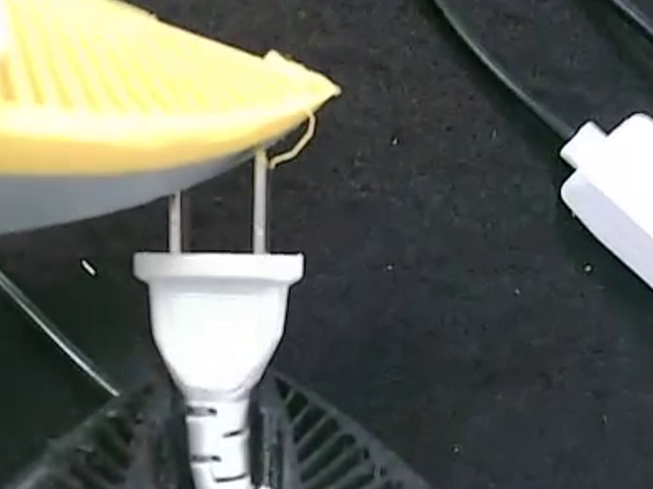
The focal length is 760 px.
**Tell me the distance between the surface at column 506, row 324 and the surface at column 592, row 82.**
around 7.9 cm

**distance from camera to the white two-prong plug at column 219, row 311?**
around 11.3 cm

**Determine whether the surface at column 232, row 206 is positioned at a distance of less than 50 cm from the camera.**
yes

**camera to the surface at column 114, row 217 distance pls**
around 19.4 cm

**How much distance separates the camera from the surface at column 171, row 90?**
around 9.3 cm

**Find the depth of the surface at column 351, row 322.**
around 20.2 cm

